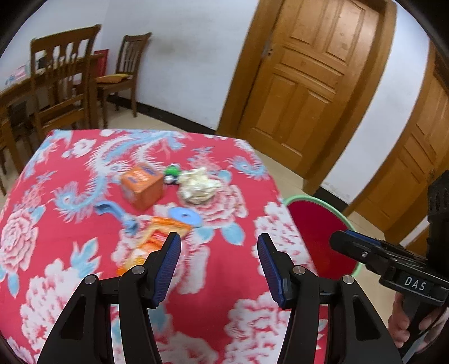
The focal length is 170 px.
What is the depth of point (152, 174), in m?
0.225
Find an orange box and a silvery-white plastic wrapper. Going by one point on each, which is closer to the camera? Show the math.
Orange box: pixel (142, 185), depth ≈ 20.7 cm
Silvery-white plastic wrapper: pixel (197, 187), depth ≈ 23.3 cm
Comparison: 20.7 < 23.3
Closer: orange box
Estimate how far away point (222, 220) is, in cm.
25.9
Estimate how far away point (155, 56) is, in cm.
118.4
